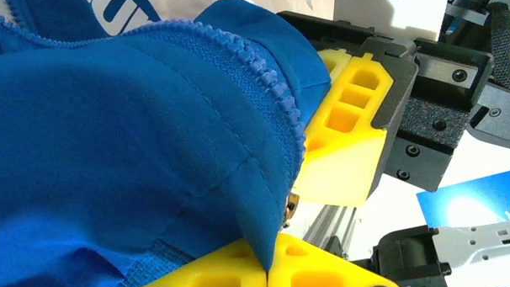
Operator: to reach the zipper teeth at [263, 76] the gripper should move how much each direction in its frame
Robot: I can touch the zipper teeth at [263, 76] with my fingertips by moving 0.1 cm left, 4.9 cm up and 0.9 cm forward.
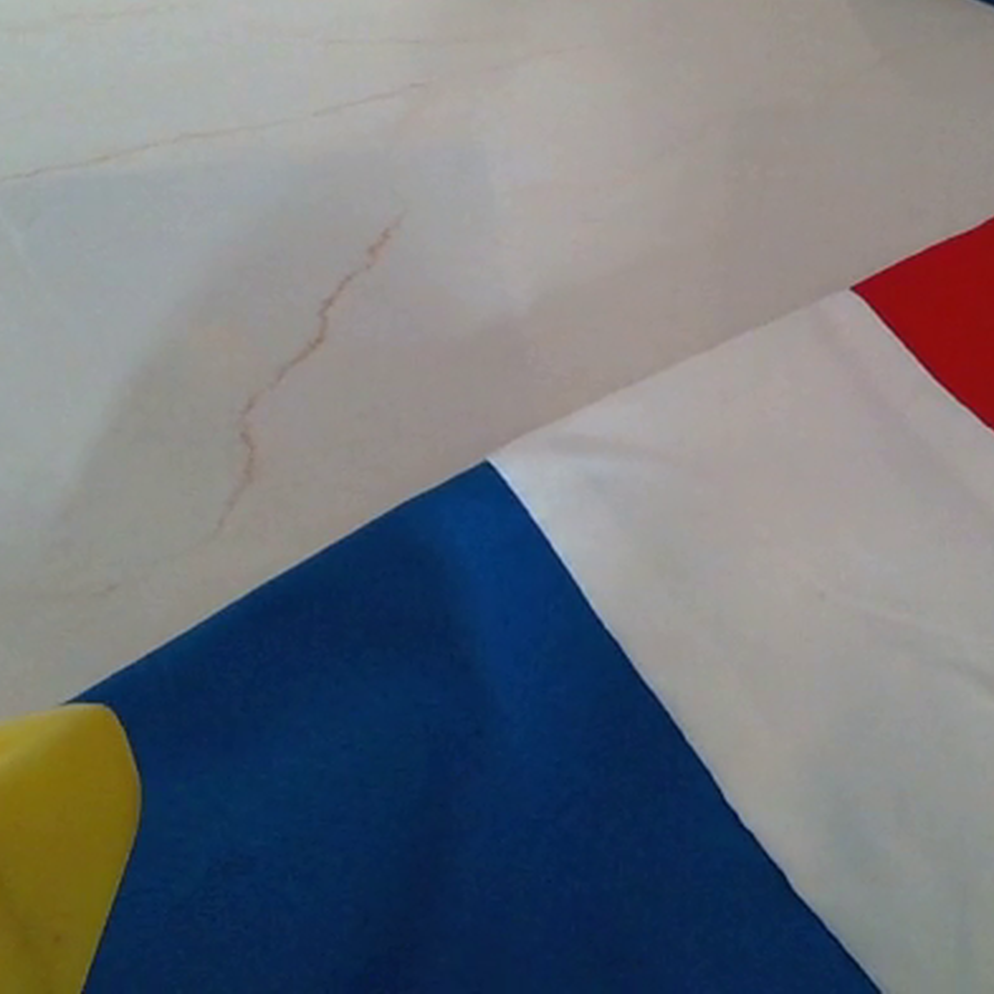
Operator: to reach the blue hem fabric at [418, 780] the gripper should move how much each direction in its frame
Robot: I can touch the blue hem fabric at [418, 780] with my fingertips by moving 3.2 cm left, 4.8 cm down and 4.1 cm forward.
